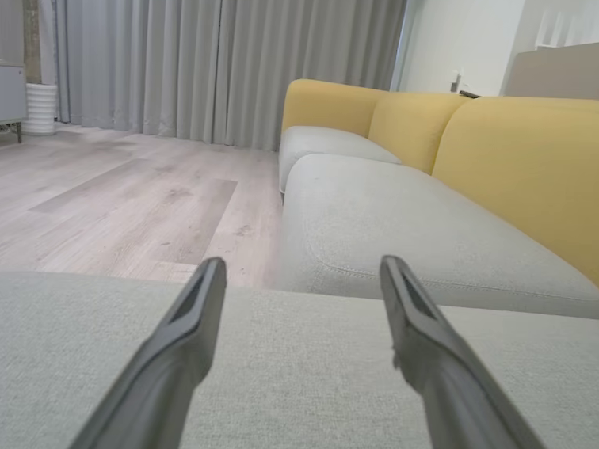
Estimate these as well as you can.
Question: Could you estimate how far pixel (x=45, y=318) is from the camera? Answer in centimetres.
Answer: 32.4 centimetres

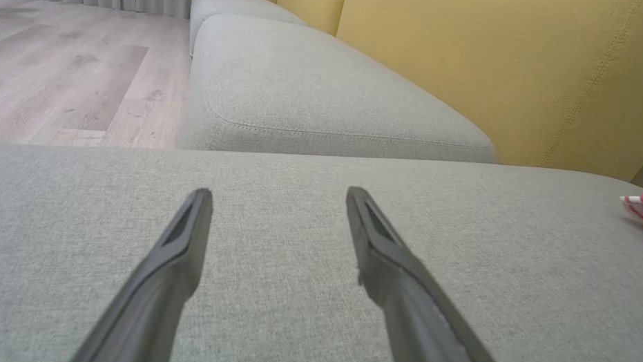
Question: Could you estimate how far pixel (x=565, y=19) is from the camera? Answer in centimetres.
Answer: 63.1 centimetres

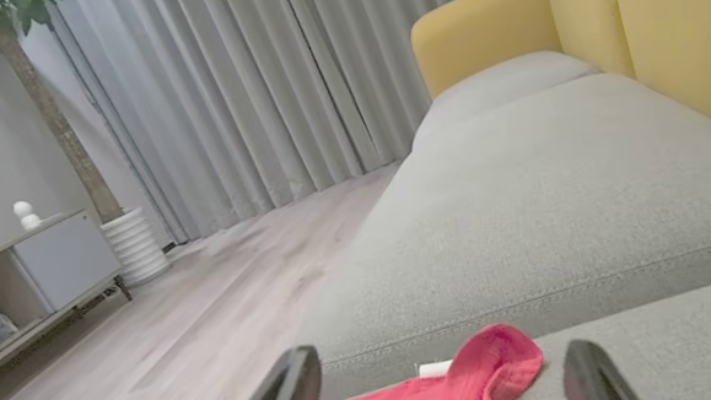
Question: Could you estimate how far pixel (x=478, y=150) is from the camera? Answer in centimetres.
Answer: 105.4 centimetres

